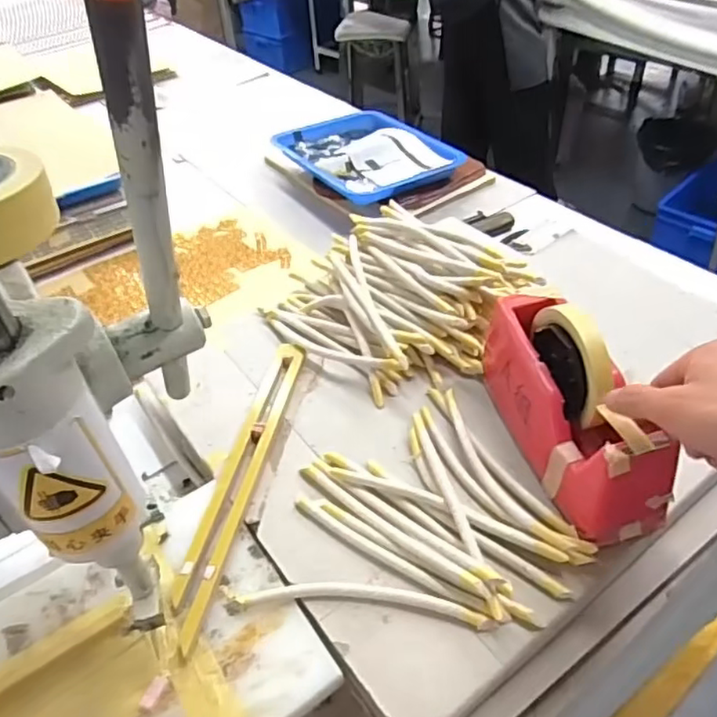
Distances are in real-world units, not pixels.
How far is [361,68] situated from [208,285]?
2.016 m

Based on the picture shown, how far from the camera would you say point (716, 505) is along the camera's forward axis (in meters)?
0.502

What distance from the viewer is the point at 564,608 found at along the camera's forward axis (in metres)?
0.430

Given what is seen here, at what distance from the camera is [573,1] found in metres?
1.707

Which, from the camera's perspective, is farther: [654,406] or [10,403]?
[654,406]

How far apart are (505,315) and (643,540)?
0.206 meters

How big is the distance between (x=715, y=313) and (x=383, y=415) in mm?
392

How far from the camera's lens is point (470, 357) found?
1.962ft

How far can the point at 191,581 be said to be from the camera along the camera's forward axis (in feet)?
1.512

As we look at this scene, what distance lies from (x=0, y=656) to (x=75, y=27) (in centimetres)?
189.5

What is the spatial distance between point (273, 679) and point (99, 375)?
23.6 centimetres

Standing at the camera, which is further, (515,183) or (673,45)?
(673,45)

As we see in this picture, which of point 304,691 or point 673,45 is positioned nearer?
point 304,691

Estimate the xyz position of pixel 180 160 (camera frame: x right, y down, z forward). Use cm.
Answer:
(-31.8, -35.5, 109.9)

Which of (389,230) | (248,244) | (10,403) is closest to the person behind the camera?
(10,403)

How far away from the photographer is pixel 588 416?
46.0cm

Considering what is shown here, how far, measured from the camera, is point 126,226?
922 millimetres

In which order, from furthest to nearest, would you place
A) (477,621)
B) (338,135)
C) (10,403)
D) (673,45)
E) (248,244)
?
(673,45)
(338,135)
(248,244)
(477,621)
(10,403)

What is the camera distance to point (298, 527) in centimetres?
49.5

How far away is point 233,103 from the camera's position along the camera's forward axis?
1.274 m

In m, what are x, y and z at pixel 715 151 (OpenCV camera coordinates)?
(1.066, -0.617, 1.811)

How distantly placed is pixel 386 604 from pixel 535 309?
0.861 feet

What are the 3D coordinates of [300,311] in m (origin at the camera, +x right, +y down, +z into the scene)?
(-0.064, -0.052, 0.675)
